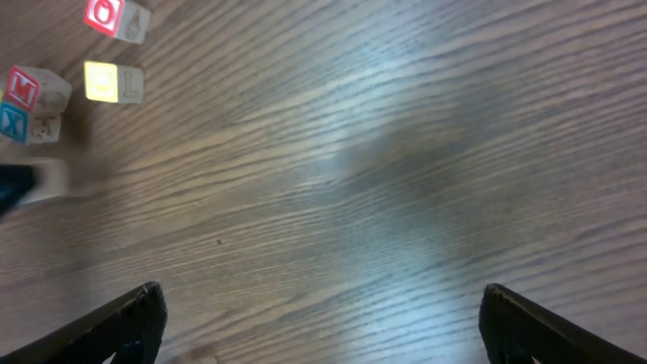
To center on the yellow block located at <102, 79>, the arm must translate left.
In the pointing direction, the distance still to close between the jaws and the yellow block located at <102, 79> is 19.8cm.
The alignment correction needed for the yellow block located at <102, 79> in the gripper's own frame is 17.6cm left and 3.7cm up.
